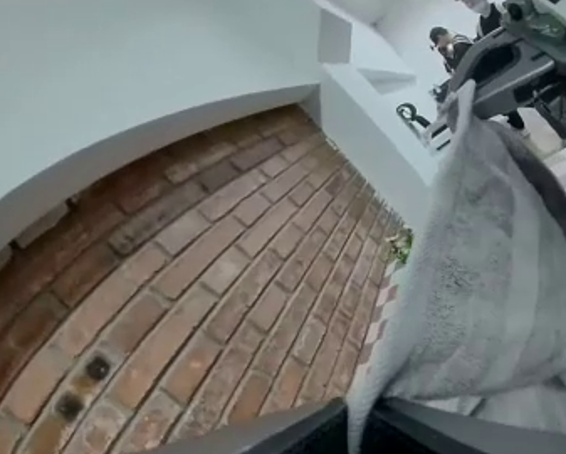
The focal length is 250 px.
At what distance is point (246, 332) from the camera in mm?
479

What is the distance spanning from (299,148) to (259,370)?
734 mm

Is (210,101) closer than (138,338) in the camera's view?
No

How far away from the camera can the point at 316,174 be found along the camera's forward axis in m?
0.892

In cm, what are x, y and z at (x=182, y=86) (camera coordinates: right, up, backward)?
(-22.8, 30.7, -54.3)

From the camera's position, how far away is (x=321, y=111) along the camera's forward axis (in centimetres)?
104.7

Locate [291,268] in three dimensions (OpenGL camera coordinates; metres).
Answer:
(0.019, -0.100, -0.620)

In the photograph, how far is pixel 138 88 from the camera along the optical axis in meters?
0.475

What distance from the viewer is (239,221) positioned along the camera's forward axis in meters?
0.616

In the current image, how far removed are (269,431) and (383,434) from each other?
40mm

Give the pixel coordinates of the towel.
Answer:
[501, 278]

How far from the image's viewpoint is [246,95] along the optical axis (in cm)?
65.7

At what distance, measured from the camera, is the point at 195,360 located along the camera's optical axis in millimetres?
406

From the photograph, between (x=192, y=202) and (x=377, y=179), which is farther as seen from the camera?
(x=377, y=179)

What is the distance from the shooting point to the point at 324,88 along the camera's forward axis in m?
0.989

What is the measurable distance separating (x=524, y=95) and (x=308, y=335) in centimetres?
55.9

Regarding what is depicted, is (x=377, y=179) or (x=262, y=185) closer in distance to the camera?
(x=262, y=185)

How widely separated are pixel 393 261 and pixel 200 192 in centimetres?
64.6
